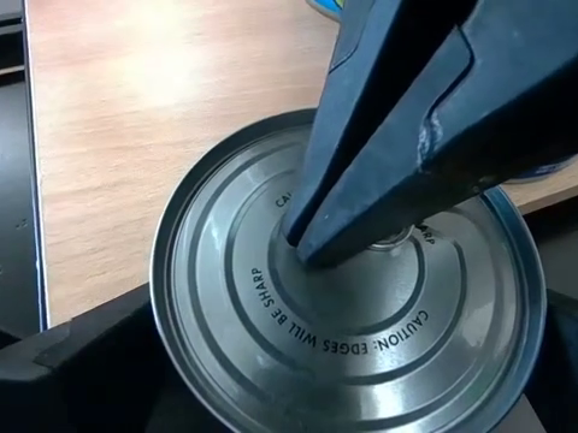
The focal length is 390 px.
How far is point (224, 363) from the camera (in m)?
0.076
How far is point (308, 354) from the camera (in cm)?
7.8
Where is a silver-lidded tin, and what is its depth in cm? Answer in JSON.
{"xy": [385, 343], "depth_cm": 7.8}
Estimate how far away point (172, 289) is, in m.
0.082
